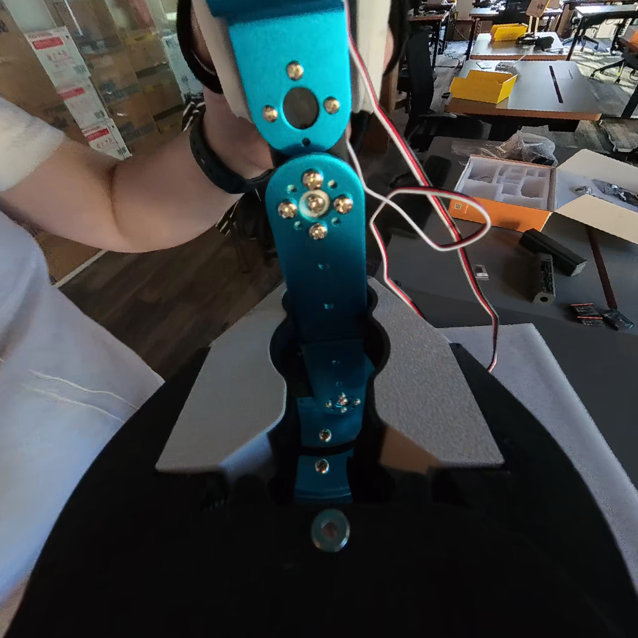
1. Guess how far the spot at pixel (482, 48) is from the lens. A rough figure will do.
283 centimeters.
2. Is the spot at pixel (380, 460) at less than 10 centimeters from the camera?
Yep.
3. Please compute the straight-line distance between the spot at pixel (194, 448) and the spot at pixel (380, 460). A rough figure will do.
4 centimeters.
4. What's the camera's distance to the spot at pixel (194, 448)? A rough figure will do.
7 centimeters.
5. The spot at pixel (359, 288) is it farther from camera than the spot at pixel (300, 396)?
Nope.
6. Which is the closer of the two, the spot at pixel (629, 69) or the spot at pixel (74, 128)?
The spot at pixel (74, 128).
